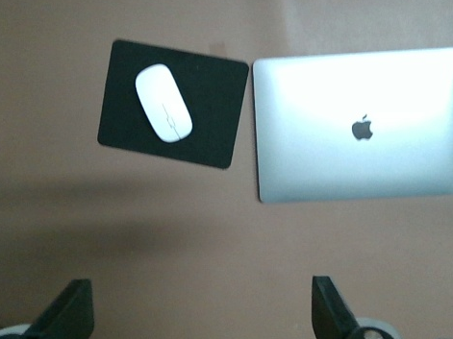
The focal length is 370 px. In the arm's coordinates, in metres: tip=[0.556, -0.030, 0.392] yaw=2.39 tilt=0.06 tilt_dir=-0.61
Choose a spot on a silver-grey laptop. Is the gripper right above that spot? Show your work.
Silver-grey laptop: pixel (356, 126)
Spot straight below the gripper: (238, 161)
Offset right in the image ~ 0.171 m
Offset up in the image ~ 0.049 m
Image right, in the arm's axes = (cos(yaw), sin(yaw)) = (cos(2.39), sin(2.39)) = (-0.731, 0.683)
Image up, in the arm's axes = (-sin(yaw), cos(yaw)) = (-0.683, -0.731)
Move = offset right * image right + offset up * image up = 0.171 * (-0.731, 0.683) + 0.049 * (-0.683, -0.731) = (-0.158, 0.081) m
Target = tip + move = (0.556, -0.030) + (-0.158, 0.081) = (0.398, 0.051) m
Length of the move = sqrt((-0.158)**2 + 0.081**2) = 0.178 m
Lined up (within 0.02 m)? 0.178 >= 0.02, so no
